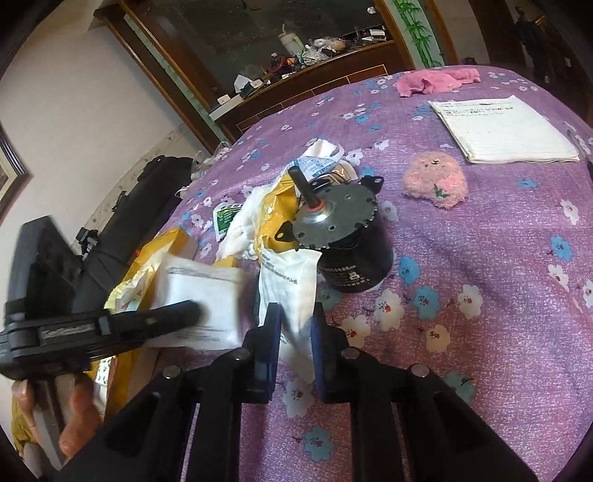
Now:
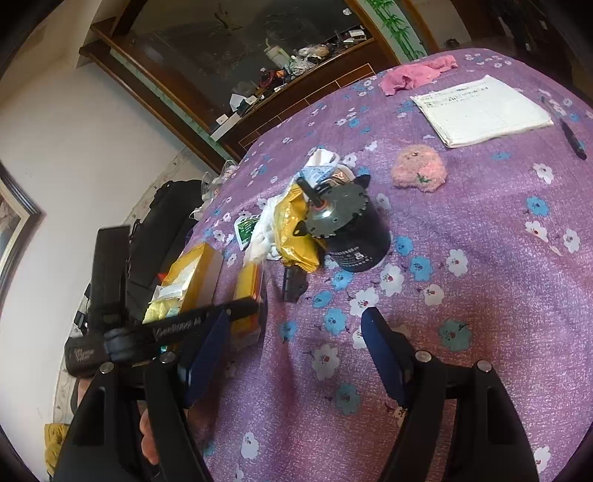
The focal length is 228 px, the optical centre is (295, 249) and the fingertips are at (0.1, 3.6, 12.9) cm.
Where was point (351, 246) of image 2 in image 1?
[347, 263]
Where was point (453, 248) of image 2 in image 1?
[467, 283]
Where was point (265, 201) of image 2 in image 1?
[251, 189]
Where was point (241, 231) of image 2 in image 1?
[219, 219]
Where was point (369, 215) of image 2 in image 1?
[375, 227]
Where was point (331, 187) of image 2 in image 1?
[330, 184]
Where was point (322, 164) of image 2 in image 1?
[322, 156]
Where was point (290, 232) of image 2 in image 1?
[271, 233]
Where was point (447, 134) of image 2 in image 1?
[469, 147]
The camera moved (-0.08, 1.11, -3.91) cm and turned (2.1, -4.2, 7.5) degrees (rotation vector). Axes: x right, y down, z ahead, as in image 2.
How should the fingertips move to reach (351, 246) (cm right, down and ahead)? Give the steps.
In image 1: (347, 263)
Lens distortion: small
Without the rotation = (347, 263) rotated by (-2.1, 4.2, -7.5) degrees = (367, 264)
Shift in y = 264 - 246 = 18 px
Pixels from centre = 264 - 249 = 15 px
Depth = (focal length * move down - pixels from centre * move ahead) / shift = (228 * 1.11 - 15 * (-3.91)) / 18 = (253.08 - (-58.65)) / 18 = 311.73 / 18 = 17.3 cm
Right of the camera ~ 4.4 cm
Down from the camera ~ -0.3 cm
From the fingertips = (right, down, depth) - fingertips = (4.4, -0.3, 17.3) - (0.1, 3.6, 12.9) = (4.3, -3.9, 4.4) cm
Would the fingertips close on that exact spot? no
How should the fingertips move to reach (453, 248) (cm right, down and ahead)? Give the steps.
In image 1: (467, 283)
Lens distortion: too large to triangulate
Depth by eye ~ 14.3 cm
Right of the camera ~ 12.0 cm
Down from the camera ~ -0.1 cm
From the fingertips = (right, down, depth) - fingertips = (12.0, -0.1, 14.3) - (0.1, 3.6, 12.9) = (11.9, -3.7, 1.4) cm
Would the fingertips close on that exact spot? no
